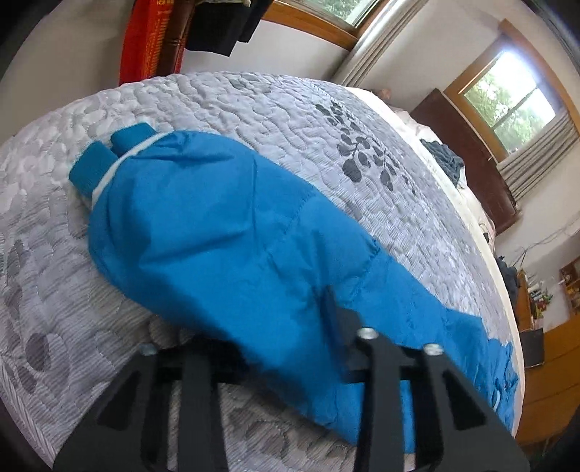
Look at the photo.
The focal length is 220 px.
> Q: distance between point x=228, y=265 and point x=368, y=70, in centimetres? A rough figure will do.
I'd say 204 cm.
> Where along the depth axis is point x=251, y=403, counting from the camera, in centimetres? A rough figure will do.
The depth is 10 cm.
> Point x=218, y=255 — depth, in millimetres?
Around 90 mm.
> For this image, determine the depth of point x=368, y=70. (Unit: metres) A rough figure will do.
Estimated at 1.39 m.
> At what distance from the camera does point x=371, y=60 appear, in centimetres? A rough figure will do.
I'd say 127 cm.
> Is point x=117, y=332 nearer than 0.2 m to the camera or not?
Yes
